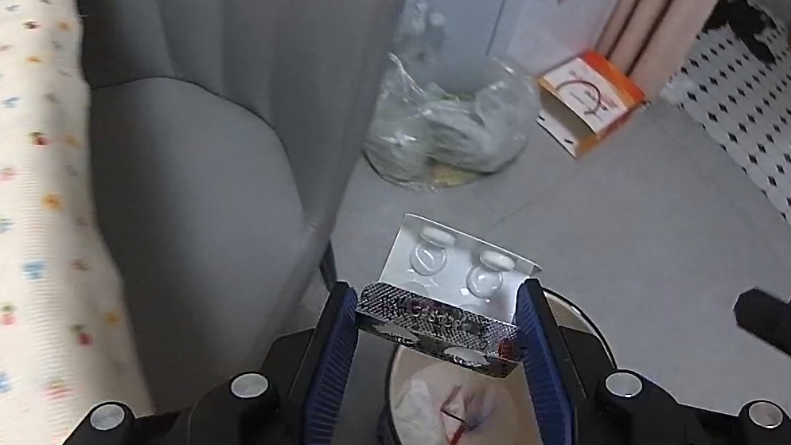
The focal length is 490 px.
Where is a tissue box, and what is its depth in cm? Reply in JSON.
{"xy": [586, 97], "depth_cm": 117.1}
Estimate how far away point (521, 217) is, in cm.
106.0
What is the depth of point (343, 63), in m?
0.36
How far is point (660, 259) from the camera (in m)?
1.06
